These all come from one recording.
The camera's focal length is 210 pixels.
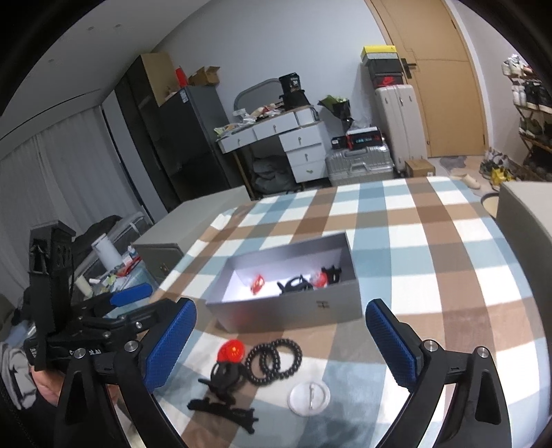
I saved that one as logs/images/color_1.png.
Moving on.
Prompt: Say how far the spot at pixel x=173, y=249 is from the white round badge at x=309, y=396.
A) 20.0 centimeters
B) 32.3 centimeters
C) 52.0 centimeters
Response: C

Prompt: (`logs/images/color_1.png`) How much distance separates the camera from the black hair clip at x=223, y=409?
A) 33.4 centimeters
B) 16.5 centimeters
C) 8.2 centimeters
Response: B

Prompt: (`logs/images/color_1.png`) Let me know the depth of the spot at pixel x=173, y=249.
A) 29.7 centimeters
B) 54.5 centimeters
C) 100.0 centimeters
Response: B

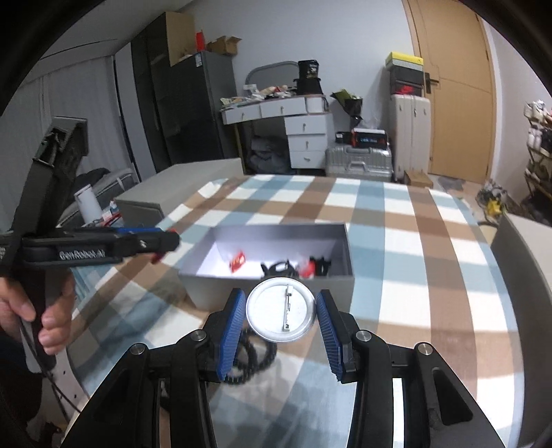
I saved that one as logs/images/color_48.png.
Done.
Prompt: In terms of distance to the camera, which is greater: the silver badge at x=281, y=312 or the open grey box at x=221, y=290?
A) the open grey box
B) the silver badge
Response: A

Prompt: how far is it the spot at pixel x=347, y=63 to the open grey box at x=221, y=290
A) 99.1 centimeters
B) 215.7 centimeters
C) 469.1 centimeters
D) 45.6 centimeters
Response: B

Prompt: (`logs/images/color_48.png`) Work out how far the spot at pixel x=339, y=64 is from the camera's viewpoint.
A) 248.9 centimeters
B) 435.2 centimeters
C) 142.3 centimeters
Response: C

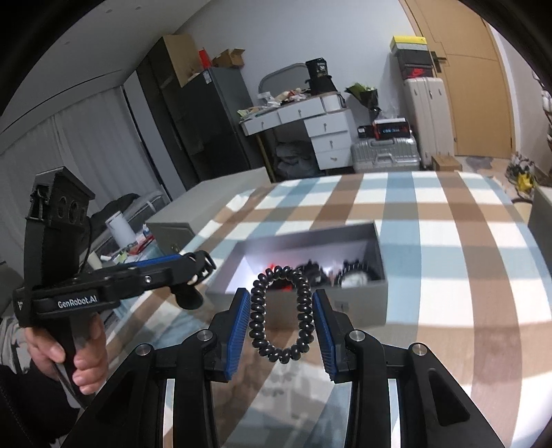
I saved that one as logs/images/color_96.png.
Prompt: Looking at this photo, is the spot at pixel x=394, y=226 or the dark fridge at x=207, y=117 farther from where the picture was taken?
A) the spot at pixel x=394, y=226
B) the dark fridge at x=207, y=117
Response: B

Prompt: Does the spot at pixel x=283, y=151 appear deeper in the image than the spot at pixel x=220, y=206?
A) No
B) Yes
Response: B

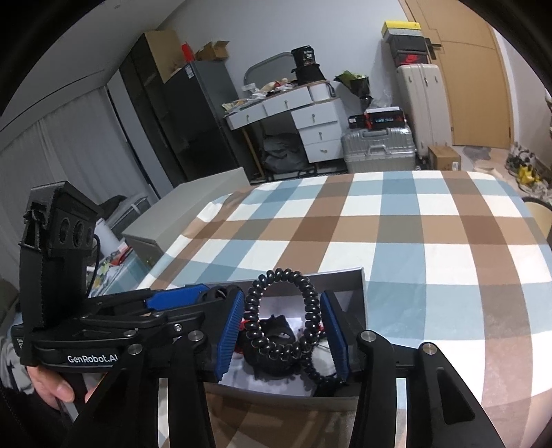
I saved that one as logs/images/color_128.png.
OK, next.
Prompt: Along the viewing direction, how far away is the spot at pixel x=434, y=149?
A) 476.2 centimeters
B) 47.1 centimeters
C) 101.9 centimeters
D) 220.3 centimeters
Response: C

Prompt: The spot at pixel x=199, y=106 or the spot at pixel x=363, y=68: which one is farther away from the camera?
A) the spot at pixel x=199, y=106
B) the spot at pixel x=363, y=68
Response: A

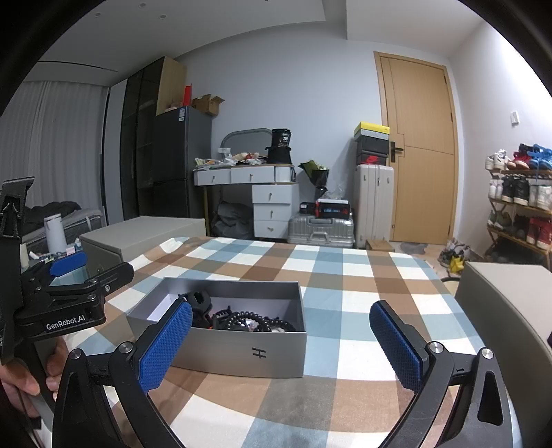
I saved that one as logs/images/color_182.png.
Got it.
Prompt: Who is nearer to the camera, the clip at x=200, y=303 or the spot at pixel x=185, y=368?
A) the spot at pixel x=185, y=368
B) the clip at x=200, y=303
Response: A

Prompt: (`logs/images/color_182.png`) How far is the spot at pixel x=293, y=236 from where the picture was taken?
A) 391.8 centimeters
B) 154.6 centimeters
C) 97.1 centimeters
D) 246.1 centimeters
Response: B

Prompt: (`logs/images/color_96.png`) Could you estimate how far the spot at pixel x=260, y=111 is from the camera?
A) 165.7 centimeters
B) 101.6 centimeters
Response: A

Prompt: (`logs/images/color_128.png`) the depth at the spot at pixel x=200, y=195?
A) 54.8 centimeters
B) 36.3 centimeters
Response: A

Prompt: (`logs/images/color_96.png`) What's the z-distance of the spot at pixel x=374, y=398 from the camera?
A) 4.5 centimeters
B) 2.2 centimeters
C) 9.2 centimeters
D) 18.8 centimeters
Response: A

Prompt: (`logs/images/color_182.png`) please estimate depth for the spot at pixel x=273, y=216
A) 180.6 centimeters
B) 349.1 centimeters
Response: A

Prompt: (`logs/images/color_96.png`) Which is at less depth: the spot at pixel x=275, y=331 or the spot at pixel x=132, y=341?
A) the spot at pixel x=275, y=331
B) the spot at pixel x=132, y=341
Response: A

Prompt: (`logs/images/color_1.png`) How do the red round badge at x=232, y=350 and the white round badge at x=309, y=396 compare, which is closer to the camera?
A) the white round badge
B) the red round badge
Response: A

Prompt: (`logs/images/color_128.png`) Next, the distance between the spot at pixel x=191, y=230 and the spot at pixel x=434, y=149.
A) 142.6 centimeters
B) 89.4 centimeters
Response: A

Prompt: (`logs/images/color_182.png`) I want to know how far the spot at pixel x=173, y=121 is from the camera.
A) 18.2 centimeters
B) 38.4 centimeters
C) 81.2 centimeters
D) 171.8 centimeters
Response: D

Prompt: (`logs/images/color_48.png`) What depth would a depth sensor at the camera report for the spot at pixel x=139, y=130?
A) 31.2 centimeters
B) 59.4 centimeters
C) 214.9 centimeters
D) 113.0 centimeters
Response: C

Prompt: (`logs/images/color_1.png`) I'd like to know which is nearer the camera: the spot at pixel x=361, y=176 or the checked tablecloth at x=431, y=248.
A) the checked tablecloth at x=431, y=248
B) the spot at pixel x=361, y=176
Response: A

